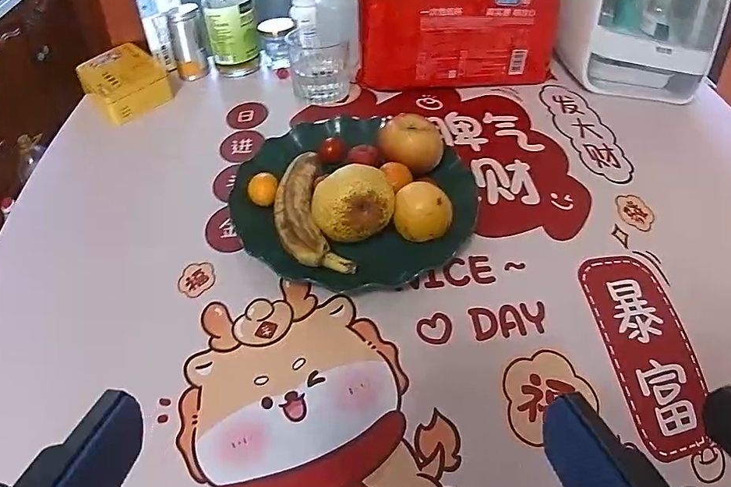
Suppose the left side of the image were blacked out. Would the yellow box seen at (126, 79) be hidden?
yes
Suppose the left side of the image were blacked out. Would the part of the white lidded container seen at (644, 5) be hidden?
no
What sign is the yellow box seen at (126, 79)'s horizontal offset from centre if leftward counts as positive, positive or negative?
positive
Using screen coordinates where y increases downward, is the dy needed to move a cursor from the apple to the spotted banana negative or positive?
positive
